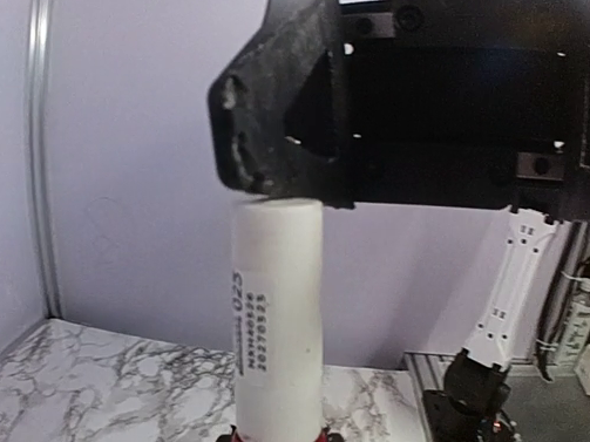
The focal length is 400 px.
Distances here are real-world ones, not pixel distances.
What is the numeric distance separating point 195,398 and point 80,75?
0.582 meters

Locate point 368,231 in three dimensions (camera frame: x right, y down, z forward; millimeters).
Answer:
(122, 17, 647)

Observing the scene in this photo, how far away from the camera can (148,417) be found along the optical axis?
47.9 cm

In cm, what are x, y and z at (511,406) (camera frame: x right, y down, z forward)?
(37.4, 30.7, 55.4)

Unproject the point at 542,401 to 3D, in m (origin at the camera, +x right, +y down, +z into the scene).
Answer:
(0.446, 0.312, 0.561)

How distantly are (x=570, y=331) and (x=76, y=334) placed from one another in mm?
967

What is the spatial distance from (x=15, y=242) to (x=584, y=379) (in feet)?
3.691

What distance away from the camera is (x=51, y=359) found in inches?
22.02

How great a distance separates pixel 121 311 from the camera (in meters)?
0.719

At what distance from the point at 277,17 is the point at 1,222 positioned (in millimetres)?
714

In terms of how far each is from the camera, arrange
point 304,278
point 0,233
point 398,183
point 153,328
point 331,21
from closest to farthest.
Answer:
point 304,278, point 331,21, point 398,183, point 0,233, point 153,328

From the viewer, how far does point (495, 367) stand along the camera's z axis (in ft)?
1.359

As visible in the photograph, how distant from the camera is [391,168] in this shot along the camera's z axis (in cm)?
11.9

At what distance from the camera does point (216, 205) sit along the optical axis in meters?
0.650

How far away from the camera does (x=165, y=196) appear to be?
0.653 meters

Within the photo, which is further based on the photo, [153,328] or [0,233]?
[153,328]

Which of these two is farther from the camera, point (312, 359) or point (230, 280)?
point (230, 280)

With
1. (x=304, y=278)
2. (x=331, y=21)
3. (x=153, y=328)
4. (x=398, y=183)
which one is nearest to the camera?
(x=304, y=278)

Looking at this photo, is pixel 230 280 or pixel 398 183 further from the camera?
pixel 230 280

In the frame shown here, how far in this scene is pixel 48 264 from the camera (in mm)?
693

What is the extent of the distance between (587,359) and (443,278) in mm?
366

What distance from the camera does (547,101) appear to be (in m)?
0.099

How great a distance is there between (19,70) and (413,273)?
795 mm
